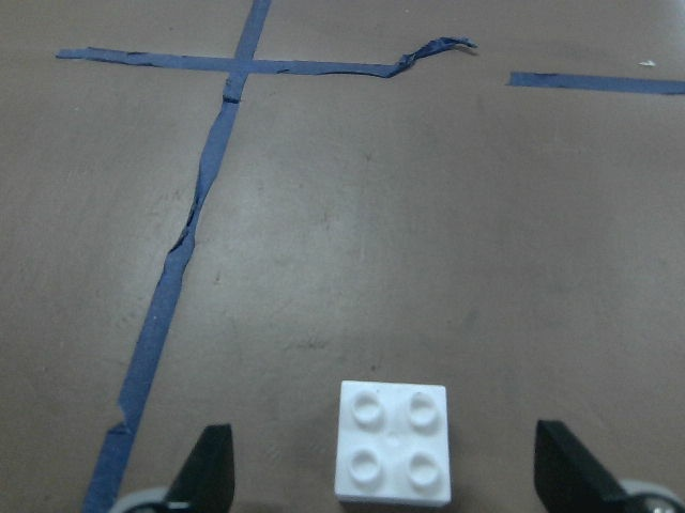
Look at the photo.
<question>How far is it from the fingertips to the block located at (393, 448), in millimeters?</question>
<answer>21 millimetres</answer>
